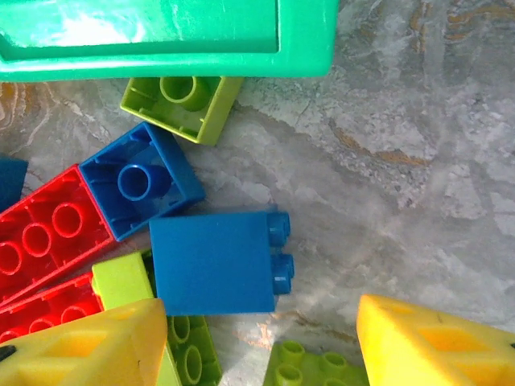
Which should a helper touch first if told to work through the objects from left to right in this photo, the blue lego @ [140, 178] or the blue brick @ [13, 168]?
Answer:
The blue brick.
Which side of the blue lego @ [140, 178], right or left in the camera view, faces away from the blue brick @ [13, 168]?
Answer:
Right.
